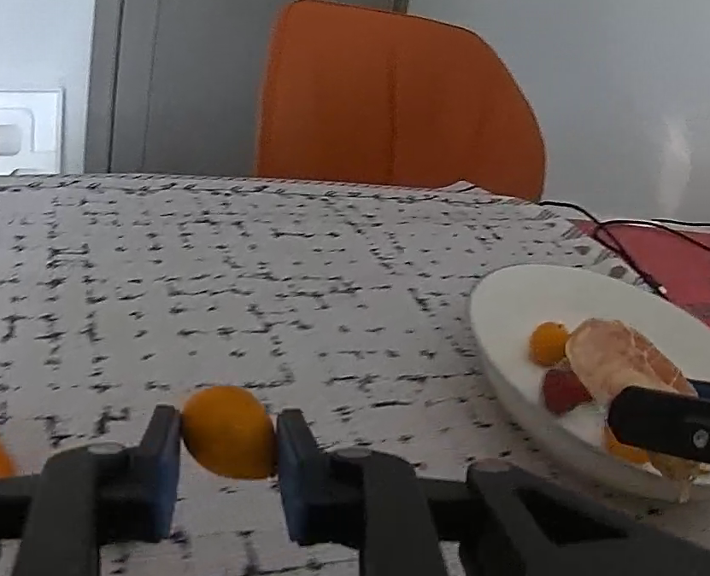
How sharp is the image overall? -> The image is somewhat soft and lacks fine detail.
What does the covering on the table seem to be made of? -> It seems to be made of fabric, like a patterned tablecloth.
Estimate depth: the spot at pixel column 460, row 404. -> 323 millimeters.
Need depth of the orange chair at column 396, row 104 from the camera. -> 887 millimeters.
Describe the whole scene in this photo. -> A dark gripper holds a small round orange item above a table covered with a white cloth with black dash-like marks. On the right, a white bowl holds several food-like items, partly hidden by another dark gripper part. Behind the table are an orange chair back and pale grey surfaces.
